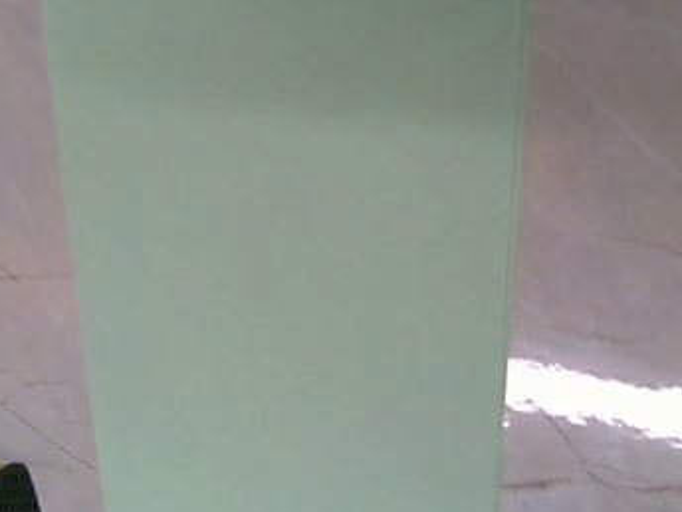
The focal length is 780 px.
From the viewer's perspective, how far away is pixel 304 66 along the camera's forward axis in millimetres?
130

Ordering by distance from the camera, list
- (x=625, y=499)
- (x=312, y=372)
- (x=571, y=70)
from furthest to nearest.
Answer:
(x=312, y=372) > (x=625, y=499) > (x=571, y=70)

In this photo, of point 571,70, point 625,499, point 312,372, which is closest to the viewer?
point 571,70

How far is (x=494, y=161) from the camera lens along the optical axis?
12.1cm

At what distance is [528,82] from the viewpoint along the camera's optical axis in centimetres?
11.5

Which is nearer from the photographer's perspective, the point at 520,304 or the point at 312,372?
the point at 520,304

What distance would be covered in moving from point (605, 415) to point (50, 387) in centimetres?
13.1

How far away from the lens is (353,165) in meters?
0.133

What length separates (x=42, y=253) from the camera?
0.581 ft

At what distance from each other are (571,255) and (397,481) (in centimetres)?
5.9

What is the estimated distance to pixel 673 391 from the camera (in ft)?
0.398

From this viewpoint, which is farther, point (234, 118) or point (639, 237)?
point (234, 118)

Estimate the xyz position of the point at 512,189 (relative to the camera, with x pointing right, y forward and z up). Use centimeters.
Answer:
(2.7, 12.2, 1.1)

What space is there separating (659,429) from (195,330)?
91 mm

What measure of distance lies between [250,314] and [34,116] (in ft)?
0.206

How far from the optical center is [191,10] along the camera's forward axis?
13.7 centimetres

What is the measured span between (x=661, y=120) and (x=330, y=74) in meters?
0.053

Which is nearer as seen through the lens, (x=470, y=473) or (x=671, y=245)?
(x=671, y=245)

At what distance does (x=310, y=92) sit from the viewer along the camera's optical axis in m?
0.132

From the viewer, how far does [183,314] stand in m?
0.164

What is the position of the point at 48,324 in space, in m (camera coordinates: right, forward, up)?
(-0.068, 0.184, -0.016)

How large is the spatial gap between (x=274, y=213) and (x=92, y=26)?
0.168ft

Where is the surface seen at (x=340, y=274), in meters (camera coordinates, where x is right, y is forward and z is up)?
(0.000, 0.142, -0.003)
